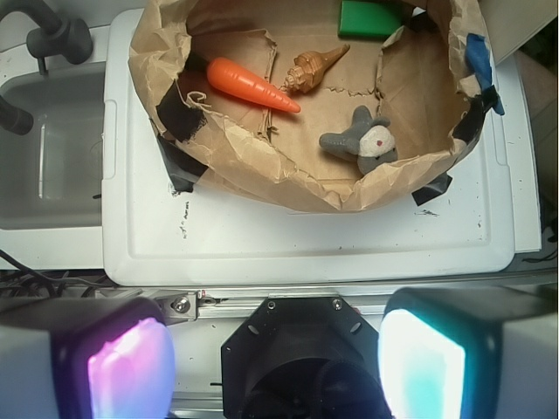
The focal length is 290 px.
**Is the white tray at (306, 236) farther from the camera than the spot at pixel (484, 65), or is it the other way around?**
The white tray at (306, 236).

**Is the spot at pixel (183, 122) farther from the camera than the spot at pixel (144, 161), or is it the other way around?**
The spot at pixel (144, 161).

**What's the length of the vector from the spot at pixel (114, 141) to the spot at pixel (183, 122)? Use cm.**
Approx. 16.3 cm.

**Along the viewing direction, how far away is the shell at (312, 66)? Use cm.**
Approx. 25.5 cm.

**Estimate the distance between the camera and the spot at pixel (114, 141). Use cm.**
Approx. 28.8 cm.

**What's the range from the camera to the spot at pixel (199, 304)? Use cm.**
Approx. 27.8 cm.

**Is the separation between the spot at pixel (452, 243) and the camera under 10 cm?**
No.

